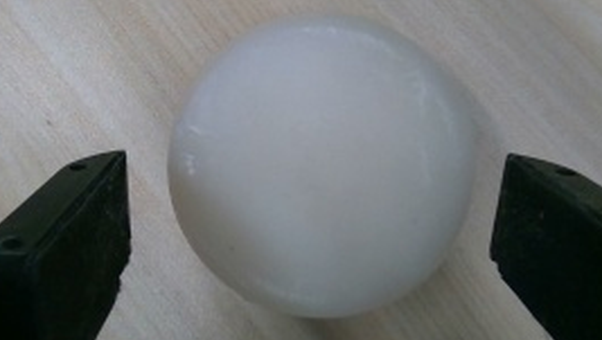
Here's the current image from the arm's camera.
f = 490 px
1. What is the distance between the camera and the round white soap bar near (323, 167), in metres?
0.10
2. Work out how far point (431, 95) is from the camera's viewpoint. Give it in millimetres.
98
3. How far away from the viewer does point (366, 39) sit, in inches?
4
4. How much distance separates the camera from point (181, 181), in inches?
4
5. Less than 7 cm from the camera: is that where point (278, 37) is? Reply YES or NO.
NO
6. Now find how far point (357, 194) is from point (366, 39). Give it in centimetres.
3
